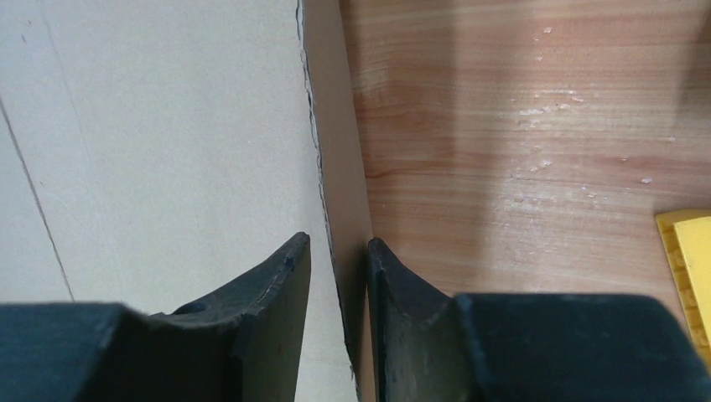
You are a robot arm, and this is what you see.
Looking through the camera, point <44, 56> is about 24.3 centimetres away.
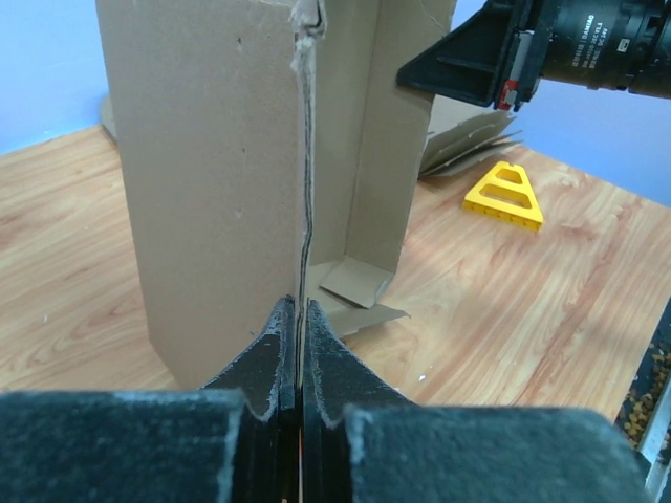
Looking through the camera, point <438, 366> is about 40.4 centimetres away.
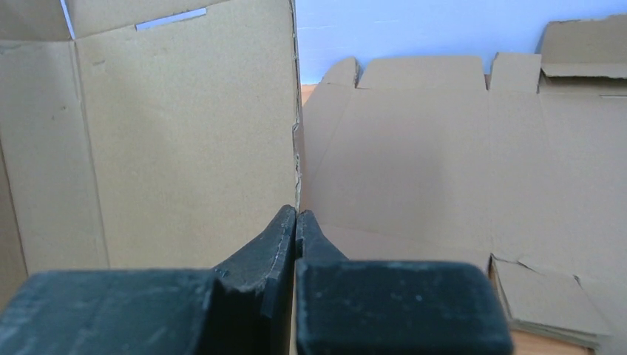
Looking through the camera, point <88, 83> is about 20.2 centimetres away.
